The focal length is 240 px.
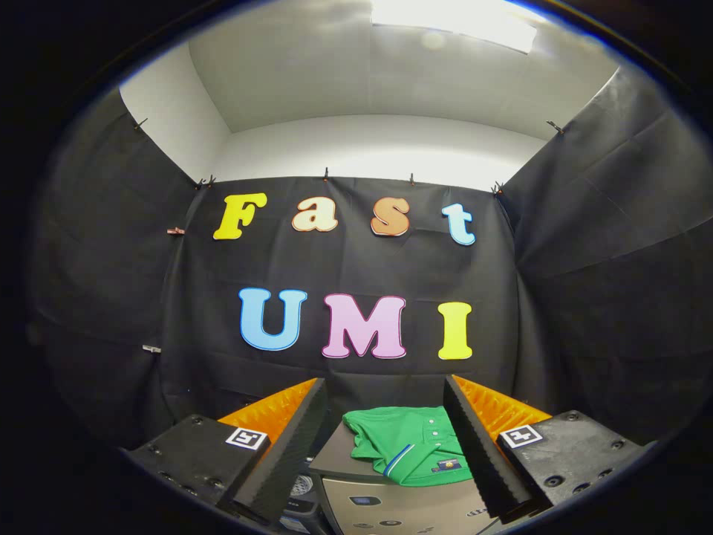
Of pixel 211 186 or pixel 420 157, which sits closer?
pixel 211 186

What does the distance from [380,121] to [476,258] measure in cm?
174.7

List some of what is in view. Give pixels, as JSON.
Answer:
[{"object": "grey box-shaped washing machine", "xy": [396, 513]}, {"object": "bright ceiling light panel", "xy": [455, 18]}, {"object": "booth", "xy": [612, 261]}]

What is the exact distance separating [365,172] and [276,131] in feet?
4.212

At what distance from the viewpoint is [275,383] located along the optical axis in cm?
89.9

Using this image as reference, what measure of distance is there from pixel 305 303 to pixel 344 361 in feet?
1.096

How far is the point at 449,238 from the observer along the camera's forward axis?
46.89 inches

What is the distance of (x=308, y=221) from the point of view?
125.1cm

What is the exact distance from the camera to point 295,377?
0.913 meters

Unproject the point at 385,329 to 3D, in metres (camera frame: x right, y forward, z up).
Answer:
(0.118, 1.005, -0.304)

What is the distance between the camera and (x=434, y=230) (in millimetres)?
1212

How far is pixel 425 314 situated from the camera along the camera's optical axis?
102.7cm

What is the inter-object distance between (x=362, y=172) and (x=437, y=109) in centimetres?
131.2

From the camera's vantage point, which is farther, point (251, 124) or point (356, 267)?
point (251, 124)

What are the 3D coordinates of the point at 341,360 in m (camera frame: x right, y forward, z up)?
(-0.073, 0.947, -0.443)

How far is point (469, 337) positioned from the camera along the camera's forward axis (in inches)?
37.85

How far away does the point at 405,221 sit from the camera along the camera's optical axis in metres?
1.239

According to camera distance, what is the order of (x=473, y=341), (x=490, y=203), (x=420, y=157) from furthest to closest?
(x=420, y=157) > (x=490, y=203) > (x=473, y=341)
